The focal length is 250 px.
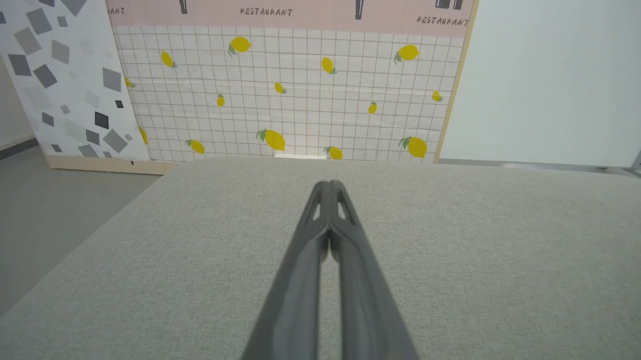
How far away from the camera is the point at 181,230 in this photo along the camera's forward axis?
1.014 ft

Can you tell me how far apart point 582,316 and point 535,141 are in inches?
50.33

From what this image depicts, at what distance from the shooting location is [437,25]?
2.634 feet

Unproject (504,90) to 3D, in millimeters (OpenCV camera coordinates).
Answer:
(812, -358, 1055)

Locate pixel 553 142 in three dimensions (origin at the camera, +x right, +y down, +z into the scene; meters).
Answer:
(1.151, -0.140, 1.162)

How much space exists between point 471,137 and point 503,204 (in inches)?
37.04

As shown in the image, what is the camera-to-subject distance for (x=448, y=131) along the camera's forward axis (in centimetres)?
114.8

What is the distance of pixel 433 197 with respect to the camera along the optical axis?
373 millimetres

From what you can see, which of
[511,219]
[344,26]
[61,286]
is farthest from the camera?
[344,26]

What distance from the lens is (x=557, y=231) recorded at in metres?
0.31

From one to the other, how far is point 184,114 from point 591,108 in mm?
1821

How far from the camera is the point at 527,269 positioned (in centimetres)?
25.6

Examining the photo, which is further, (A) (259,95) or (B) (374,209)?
(A) (259,95)

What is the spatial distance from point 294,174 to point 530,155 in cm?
134.4

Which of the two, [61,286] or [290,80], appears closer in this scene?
[61,286]

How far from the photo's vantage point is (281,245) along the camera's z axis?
284mm

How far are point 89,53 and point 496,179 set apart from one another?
1343 mm

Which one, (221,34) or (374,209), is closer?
(374,209)

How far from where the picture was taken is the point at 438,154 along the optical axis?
1012mm

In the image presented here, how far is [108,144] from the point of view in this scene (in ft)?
3.51

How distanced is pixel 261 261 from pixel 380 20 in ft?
2.78

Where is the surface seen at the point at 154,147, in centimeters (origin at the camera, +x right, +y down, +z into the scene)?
(-72.7, -10.5, 106.2)

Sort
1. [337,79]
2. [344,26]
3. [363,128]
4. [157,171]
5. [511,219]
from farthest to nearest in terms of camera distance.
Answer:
[157,171] > [363,128] > [337,79] > [344,26] > [511,219]
